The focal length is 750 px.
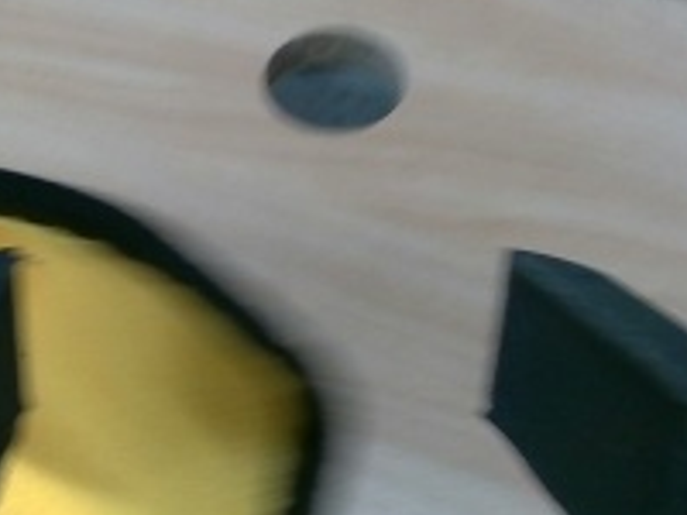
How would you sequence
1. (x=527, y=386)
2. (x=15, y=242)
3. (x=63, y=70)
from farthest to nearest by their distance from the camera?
1. (x=63, y=70)
2. (x=15, y=242)
3. (x=527, y=386)

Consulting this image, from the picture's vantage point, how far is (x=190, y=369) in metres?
0.208

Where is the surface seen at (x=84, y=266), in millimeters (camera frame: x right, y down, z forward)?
(-80, 3, 222)

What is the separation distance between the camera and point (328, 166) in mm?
249

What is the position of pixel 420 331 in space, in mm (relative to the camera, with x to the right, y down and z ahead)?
(21, 21, 221)

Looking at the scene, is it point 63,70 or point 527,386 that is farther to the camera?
point 63,70

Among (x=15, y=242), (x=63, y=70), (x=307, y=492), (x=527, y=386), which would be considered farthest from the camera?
(x=63, y=70)

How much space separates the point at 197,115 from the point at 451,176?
8.8cm

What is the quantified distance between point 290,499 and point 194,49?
16.6 cm

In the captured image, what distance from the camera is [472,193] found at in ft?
0.813

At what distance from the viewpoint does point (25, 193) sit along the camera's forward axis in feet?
0.764

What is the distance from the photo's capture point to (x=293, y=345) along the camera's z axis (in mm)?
216

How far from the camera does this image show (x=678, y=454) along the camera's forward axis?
0.074 metres

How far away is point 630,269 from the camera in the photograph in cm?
23.8

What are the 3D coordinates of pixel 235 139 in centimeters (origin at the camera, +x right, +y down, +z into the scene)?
(-3.7, -4.0, 25.2)

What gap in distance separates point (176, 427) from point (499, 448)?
0.085m

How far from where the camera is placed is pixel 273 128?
0.839 ft

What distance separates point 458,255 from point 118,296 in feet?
0.339

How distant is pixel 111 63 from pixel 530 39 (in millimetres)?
152

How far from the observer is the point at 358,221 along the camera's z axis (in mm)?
239

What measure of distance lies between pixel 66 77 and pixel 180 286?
0.100 metres

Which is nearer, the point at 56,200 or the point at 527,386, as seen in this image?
the point at 527,386

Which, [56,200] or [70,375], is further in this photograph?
[56,200]
